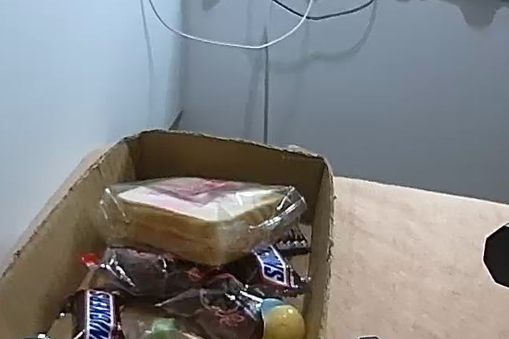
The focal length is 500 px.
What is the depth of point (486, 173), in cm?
81.4
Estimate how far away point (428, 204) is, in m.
0.43
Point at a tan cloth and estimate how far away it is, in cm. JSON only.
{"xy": [453, 308], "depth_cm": 32.5}
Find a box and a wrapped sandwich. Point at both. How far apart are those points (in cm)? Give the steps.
Box: at (83, 196), depth ≈ 33.8 cm
Wrapped sandwich: at (204, 216), depth ≈ 29.3 cm
Difference across the image ≈ 8.5 cm
Depth difference = 33.8 − 29.3 = 4.5 cm
Distance = √(difference across the image² + depth difference²) = √(8.5² + 4.5²) = 9.6 cm
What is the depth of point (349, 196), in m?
0.43
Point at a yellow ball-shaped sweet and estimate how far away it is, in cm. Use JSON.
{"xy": [284, 328], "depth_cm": 26.2}
